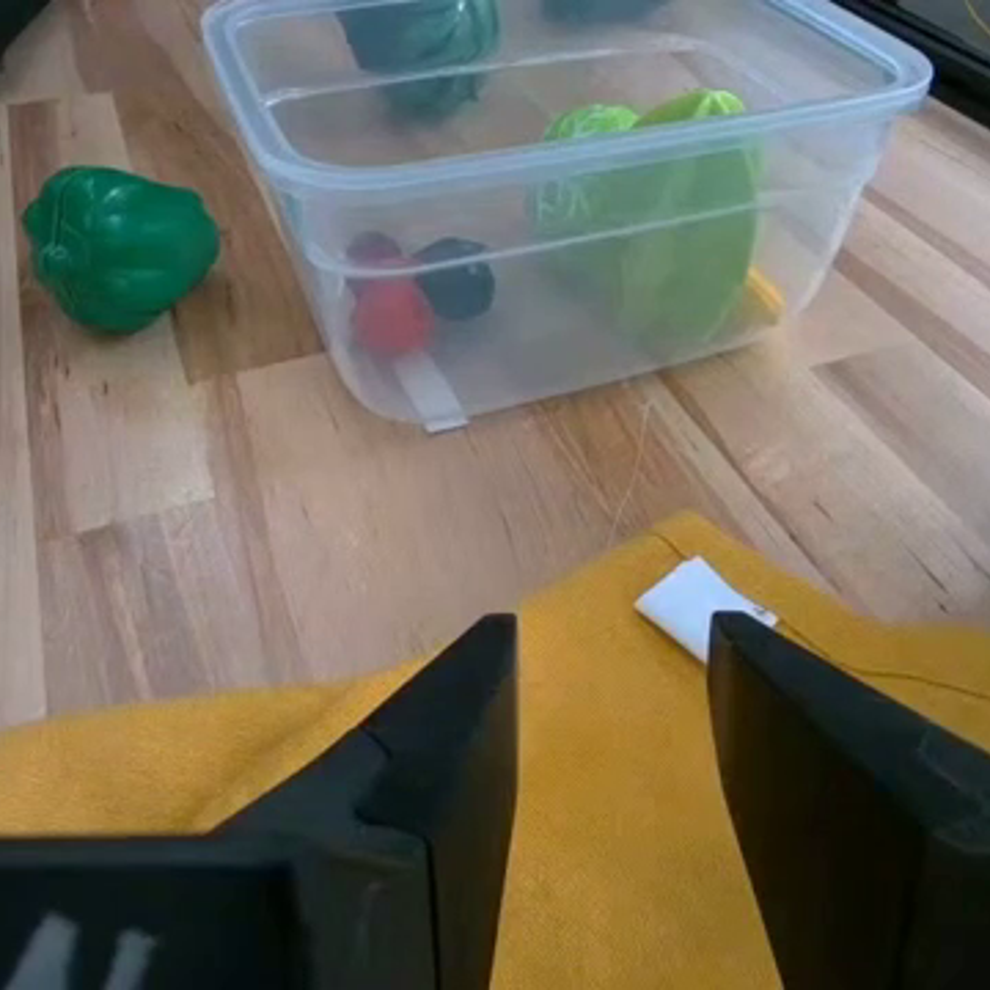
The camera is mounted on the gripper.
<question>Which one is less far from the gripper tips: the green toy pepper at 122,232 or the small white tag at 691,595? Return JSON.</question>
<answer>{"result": "small white tag"}</answer>
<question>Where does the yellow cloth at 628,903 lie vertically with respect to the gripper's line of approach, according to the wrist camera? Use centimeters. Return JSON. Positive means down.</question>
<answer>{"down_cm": 6.8}</answer>
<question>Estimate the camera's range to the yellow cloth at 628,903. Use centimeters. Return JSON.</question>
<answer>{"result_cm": 16.1}</answer>
